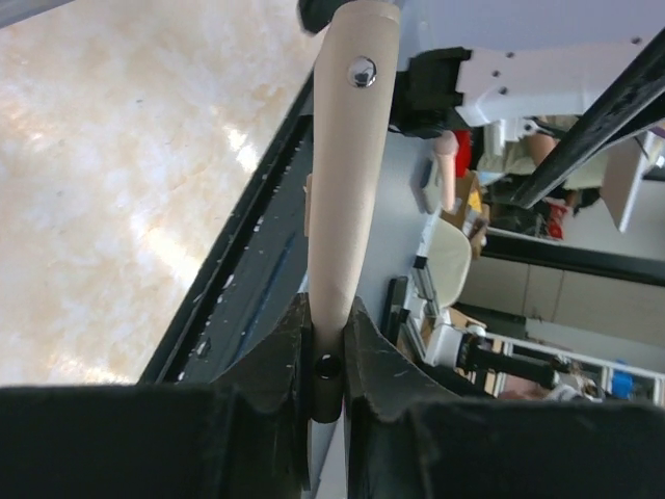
Of the spot at pixel column 10, row 130 and the spot at pixel column 265, row 352, the one farther from the camera is the spot at pixel column 10, row 130.
The distance from the camera to the spot at pixel column 8, row 161 is 0.23 metres.
From where the picture was taken, the spot at pixel column 393, row 212 is about 0.77 metres away.
Comparing the spot at pixel column 565, row 71 and the spot at pixel column 124, row 189, the more distant object is the spot at pixel column 565, row 71.
The distance from the camera to the spot at pixel column 395, row 357 comes out to 0.09 metres.
The estimated distance from the spot at pixel column 565, row 71 to the spot at pixel column 10, row 130 is 0.44 metres.
